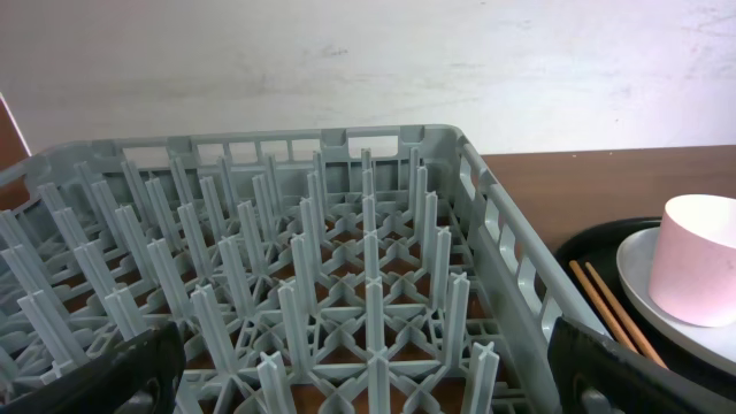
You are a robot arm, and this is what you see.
Query: If a marble started at the round black tray seen at 591,247 and rolled straight toward the left edge of the photo, would it cross the photo's centre line?
Result: Yes
Query: If you cut the picture in two and binned the half without the pink cup, which half, left or right, did you bin?
Result: Left
Query: Is the pink cup's pixel x-coordinate greater than half the image width?
Result: Yes
